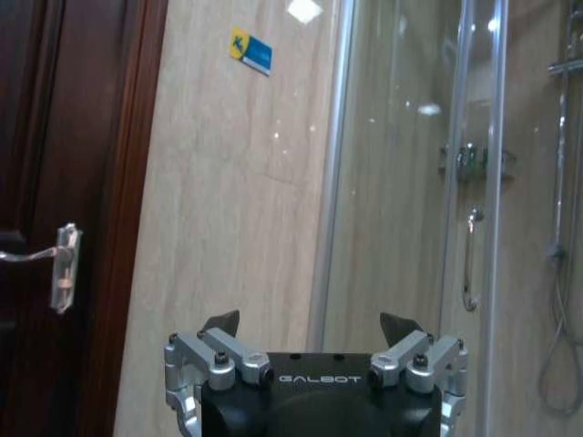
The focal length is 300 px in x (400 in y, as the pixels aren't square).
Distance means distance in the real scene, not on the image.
A straight line from point (147, 79) to point (7, 54) would be twenty-six centimetres long.
The distance from the camera to point (147, 79) is sixty-three centimetres.
The distance from the camera to point (92, 310) is sixty centimetres.
Between point (432, 180) and point (375, 243), the object deeper in the scene is point (375, 243).
The scene depth at point (158, 346) is sixty-six centimetres.
The straight-line distance between point (235, 45) and point (432, 180) is fifty-four centimetres.
Point (235, 45) lies at roughly seventy-six centimetres from the camera.
The camera is separated from point (7, 54) by fifty-nine centimetres.
